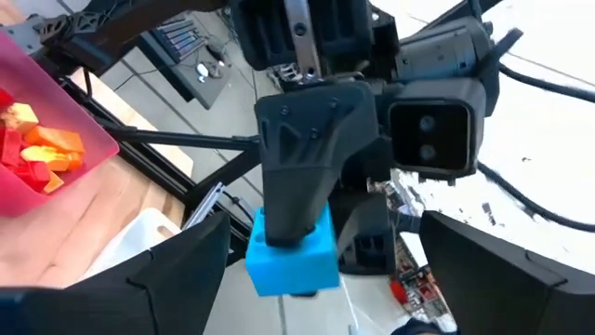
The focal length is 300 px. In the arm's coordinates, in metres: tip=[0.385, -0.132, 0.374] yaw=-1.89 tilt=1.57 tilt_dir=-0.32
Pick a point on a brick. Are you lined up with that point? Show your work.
Brick: at (293, 256)
Where the gripper would land if it went straight down: (322, 226)
Gap right in the image ≈ -0.001 m
Gap up in the image ≈ -0.010 m
Image right, in the arm's axes = (cos(yaw), sin(yaw)) = (cos(-1.89), sin(-1.89)) = (-0.314, -0.949)
Image up, in the arm's axes = (-sin(yaw), cos(yaw)) = (0.949, -0.314)
Move = gap right × image right + gap up × image up = -0.001 × (-0.314, -0.949) + (-0.010) × (0.949, -0.314) = (-0.009, 0.004) m
Target = tip + move = (0.385, -0.132) + (-0.009, 0.004) = (0.376, -0.128) m
Distance to move = √((-0.009)² + 0.004²) = 0.010 m
Lined up (within 0.02 m)? 0.010 < 0.02, so yes
